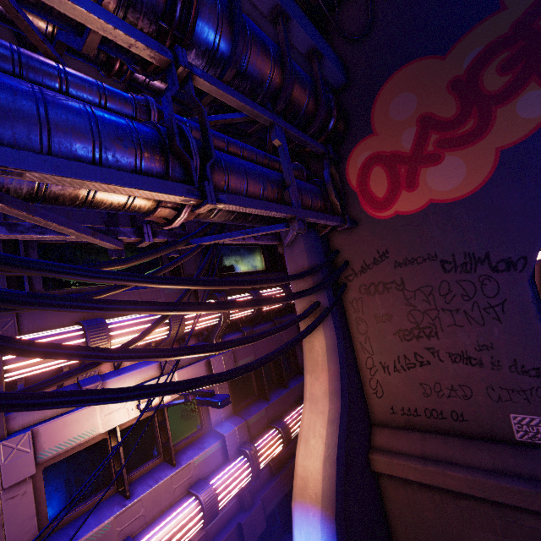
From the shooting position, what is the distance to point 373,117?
8047 millimetres

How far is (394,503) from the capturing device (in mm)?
7965

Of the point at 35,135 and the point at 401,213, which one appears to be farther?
the point at 401,213

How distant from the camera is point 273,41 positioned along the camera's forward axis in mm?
5934

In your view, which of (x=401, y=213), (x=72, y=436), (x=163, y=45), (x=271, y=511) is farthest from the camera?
(x=271, y=511)

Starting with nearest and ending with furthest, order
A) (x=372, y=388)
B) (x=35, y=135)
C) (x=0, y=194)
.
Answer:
(x=0, y=194) < (x=35, y=135) < (x=372, y=388)

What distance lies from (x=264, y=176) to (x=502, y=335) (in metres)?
6.78

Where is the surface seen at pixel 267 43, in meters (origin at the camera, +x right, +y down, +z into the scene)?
(-0.06, -4.61, 5.50)

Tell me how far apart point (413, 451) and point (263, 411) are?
4661 mm

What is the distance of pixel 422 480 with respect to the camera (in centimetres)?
719

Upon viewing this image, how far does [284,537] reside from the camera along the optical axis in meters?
9.53

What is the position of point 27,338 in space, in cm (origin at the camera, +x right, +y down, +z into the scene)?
(-443, 124, 493)

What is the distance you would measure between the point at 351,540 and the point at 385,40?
43.4 ft

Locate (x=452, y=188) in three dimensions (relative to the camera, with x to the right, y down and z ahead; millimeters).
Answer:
(4680, -2096, 6949)

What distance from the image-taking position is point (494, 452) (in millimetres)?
6633

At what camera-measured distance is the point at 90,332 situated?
18.1ft

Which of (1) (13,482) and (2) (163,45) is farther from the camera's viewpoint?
(1) (13,482)

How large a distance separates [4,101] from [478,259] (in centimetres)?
887

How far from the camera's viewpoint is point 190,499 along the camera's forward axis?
21.8ft

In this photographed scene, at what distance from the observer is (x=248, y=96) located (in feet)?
18.7

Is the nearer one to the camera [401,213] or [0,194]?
[0,194]

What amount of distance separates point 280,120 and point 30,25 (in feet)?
14.0

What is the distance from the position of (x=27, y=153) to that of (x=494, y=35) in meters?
9.40
